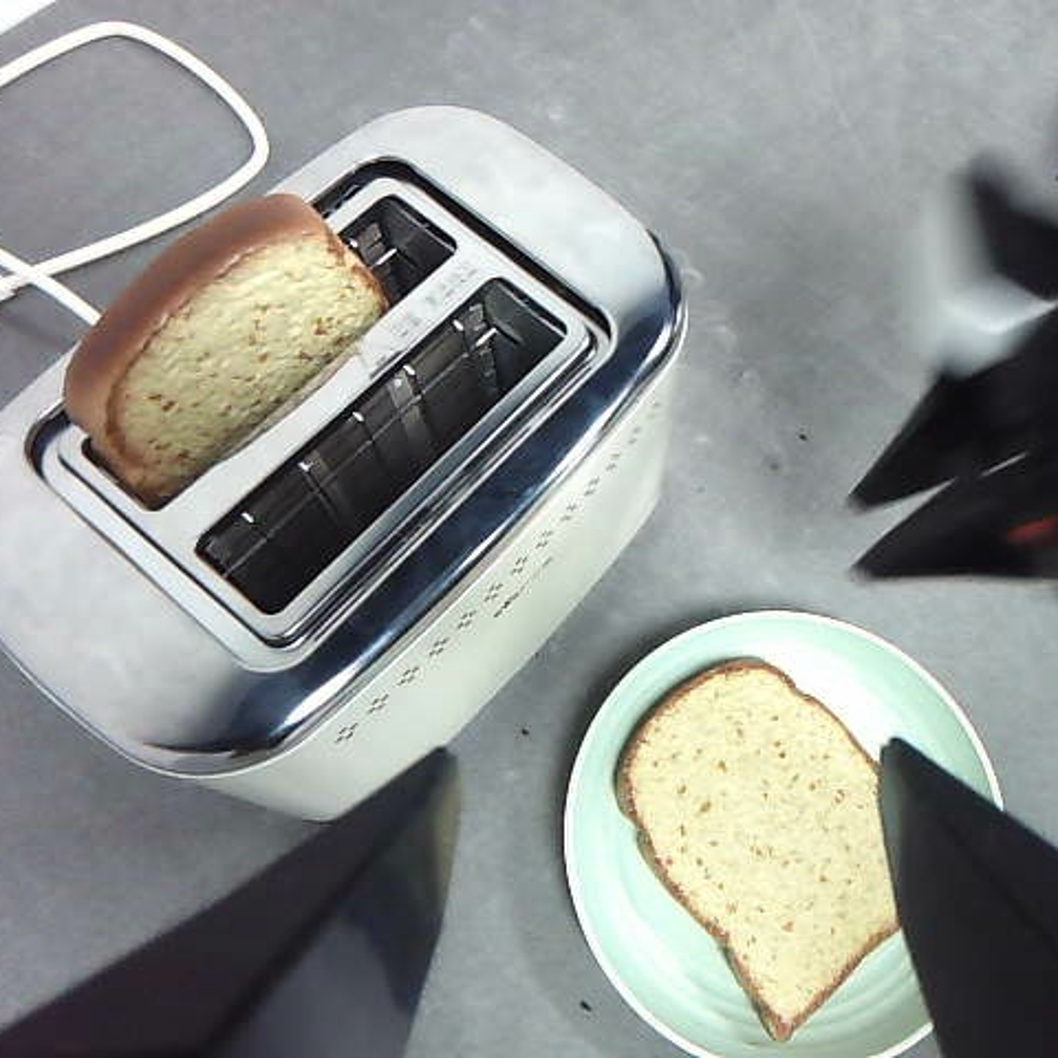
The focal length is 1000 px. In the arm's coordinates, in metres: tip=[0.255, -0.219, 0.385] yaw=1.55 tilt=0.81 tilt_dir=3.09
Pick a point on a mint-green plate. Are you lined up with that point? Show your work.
Mint-green plate: pixel (657, 953)
Where the gripper would land, going straight down: (656, 944)
Gap right in the image ~ 0.000 m
Gap up in the image ~ -0.004 m
Image right, in the arm's axes = (cos(yaw), sin(yaw)) = (cos(1.55), sin(1.55)) = (0.021, 1.000)
Image up, in the arm's axes = (-sin(yaw), cos(yaw)) = (-1.000, 0.021)
Move = gap right * image right + gap up * image up = 0.000 * (0.021, 1.000) + (-0.004) * (-1.000, 0.021) = (0.004, 0.000) m
New position = tip + move = (0.255, -0.219) + (0.004, 0.000) = (0.259, -0.219) m
Length of the move = sqrt(0.004**2 + 0.000**2) = 0.004 m
Lined up (within 0.02 m)? 0.004 < 0.02, so yes
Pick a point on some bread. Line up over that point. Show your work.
Bread: pixel (750, 794)
Where the gripper would land, going straight down: (656, 944)
Gap right in the image ~ 0.040 m
Gap up in the image ~ 0.058 m
Image right, in the arm's axes = (cos(yaw), sin(yaw)) = (cos(1.55), sin(1.55)) = (0.021, 1.000)
Image up, in the arm's axes = (-sin(yaw), cos(yaw)) = (-1.000, 0.021)
Move = gap right * image right + gap up * image up = 0.040 * (0.021, 1.000) + 0.058 * (-1.000, 0.021) = (-0.057, 0.041) m
New position = tip + move = (0.255, -0.219) + (-0.057, 0.041) = (0.198, -0.178) m
Length of the move = sqrt((-0.057)**2 + 0.041**2) = 0.070 m
Already lined up (within 0.02 m)? 0.070 >= 0.02, so no
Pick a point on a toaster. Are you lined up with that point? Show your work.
Toaster: pixel (274, 638)
Where the gripper would land, going straight down: (656, 944)
Gap right in the image ~ -0.119 m
Gap up in the image ~ 0.079 m
Image right, in the arm's axes = (cos(yaw), sin(yaw)) = (cos(1.55), sin(1.55)) = (0.021, 1.000)
Image up, in the arm's axes = (-sin(yaw), cos(yaw)) = (-1.000, 0.021)
Move = gap right * image right + gap up * image up = -0.119 * (0.021, 1.000) + 0.079 * (-1.000, 0.021) = (-0.081, -0.117) m
New position = tip + move = (0.255, -0.219) + (-0.081, -0.117) = (0.174, -0.336) m
Length of the move = sqrt((-0.081)**2 + (-0.117)**2) = 0.142 m
Lined up (within 0.02 m)? 0.142 >= 0.02, so no
